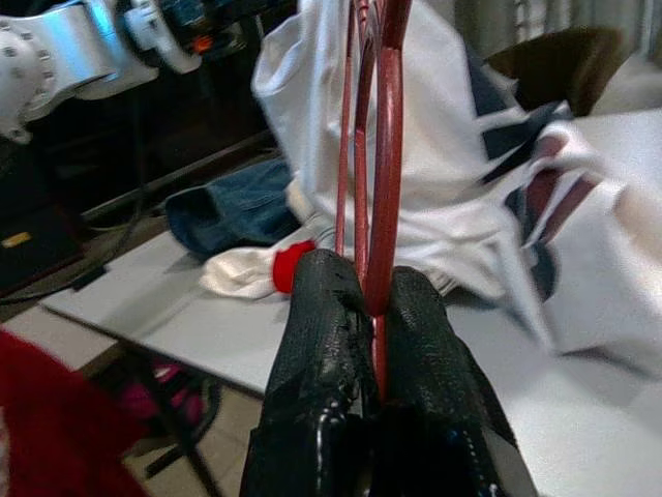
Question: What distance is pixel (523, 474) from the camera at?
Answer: That's 2.2 in.

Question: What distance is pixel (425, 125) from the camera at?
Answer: That's 12.1 in.

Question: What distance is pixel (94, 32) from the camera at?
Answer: That's 10.8 in.

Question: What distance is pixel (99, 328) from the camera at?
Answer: That's 18.1 in.

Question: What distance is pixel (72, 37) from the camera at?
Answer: That's 10.6 in.

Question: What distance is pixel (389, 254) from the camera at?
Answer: That's 3.0 in.

